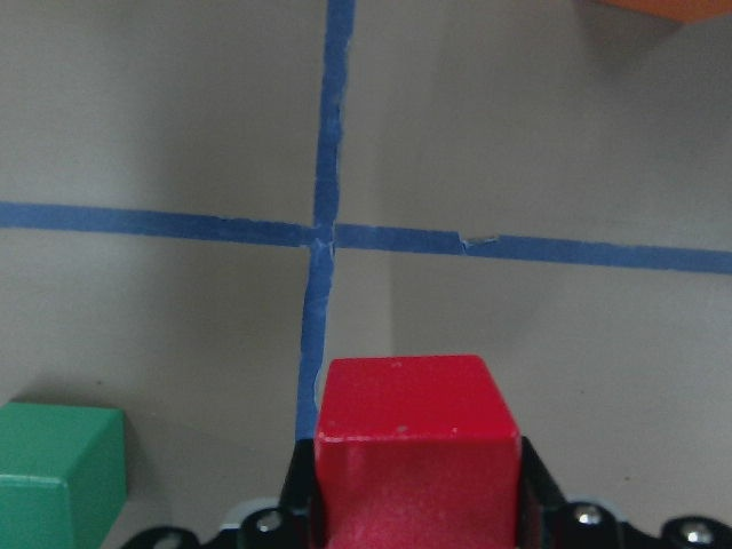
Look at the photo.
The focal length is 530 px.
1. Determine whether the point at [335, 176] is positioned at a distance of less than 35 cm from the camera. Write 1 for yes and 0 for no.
1
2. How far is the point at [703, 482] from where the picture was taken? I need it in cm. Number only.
25.3
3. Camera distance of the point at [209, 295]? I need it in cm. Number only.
21.6
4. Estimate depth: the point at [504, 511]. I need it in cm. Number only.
13.7
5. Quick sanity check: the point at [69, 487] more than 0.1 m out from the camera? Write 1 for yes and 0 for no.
1
